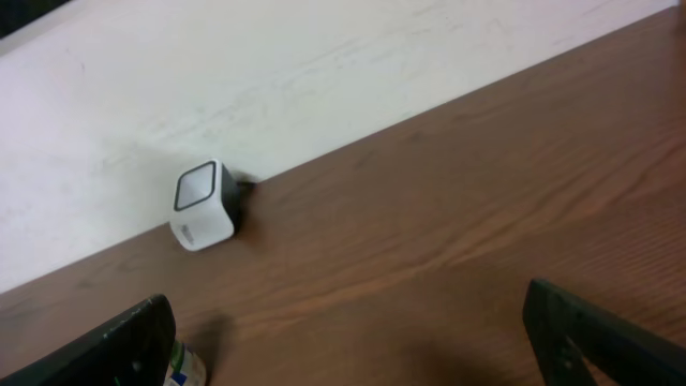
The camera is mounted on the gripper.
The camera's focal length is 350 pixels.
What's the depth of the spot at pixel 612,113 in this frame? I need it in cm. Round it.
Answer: Roughly 38 cm.
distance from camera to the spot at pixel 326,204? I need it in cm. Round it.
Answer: Somewhere near 48 cm.
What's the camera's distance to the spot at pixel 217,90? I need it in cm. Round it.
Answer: Approximately 55 cm.
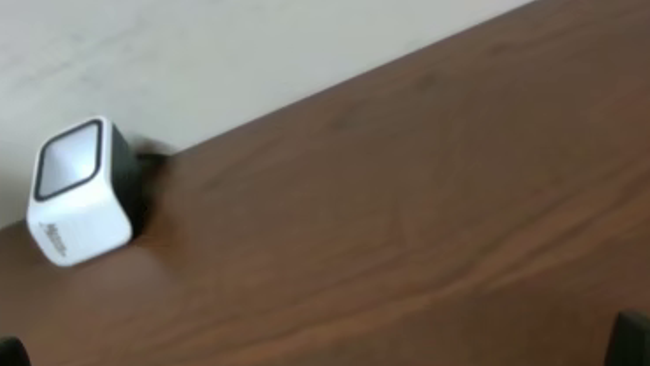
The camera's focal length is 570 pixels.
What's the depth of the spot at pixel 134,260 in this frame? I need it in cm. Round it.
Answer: Roughly 48 cm.
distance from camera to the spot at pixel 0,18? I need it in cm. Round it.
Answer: Somewhere near 54 cm.
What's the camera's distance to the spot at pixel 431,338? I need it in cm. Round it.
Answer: Approximately 30 cm.
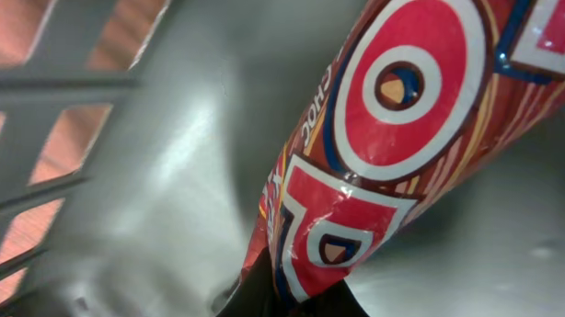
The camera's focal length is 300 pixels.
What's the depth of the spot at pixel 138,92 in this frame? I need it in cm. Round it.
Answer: Roughly 9 cm.
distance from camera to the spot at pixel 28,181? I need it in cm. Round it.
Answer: Somewhere near 8 cm.
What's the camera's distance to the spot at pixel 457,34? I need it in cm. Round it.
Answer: Approximately 4 cm.
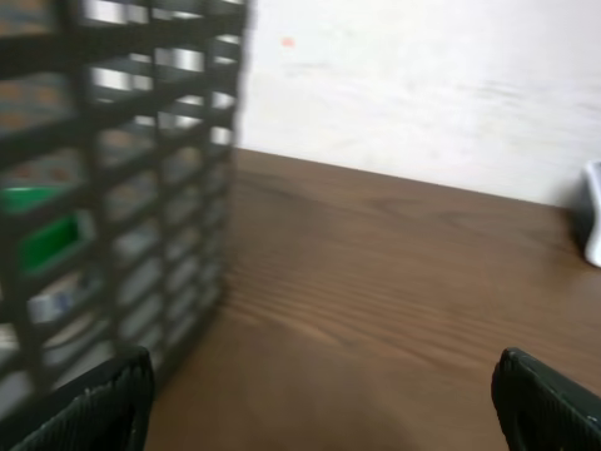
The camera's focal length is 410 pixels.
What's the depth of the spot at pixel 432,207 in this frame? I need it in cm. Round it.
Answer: Roughly 53 cm.
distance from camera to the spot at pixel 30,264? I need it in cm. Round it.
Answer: Somewhere near 13 cm.
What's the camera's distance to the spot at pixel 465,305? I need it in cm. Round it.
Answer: Approximately 37 cm.
